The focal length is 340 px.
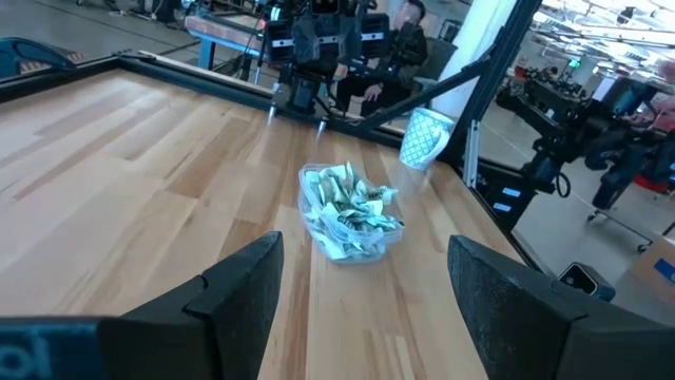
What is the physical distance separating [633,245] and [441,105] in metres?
3.398

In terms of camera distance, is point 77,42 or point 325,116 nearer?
point 325,116

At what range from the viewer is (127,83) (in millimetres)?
608

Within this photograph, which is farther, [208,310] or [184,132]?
[184,132]

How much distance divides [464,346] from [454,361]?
25 mm

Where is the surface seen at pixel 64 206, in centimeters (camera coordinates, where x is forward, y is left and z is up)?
(30.9, 25.2, -1.2)

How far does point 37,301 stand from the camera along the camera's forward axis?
228 millimetres

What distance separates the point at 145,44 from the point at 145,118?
3.866m

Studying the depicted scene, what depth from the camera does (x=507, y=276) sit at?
0.256 ft

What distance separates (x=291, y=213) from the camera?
0.413m

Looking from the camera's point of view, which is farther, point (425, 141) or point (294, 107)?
point (294, 107)

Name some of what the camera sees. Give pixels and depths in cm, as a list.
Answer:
- mug (427,138): 64.4 cm
- container (350,212): 36.1 cm

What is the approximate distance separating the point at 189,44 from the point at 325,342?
4.527 meters

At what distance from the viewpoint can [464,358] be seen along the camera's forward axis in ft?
0.981

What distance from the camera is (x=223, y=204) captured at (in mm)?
388

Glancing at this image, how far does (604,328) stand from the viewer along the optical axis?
2.17 inches

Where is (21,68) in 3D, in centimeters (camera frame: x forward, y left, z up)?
(49.9, 47.0, 18.5)

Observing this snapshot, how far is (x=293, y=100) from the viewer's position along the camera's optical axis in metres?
0.716
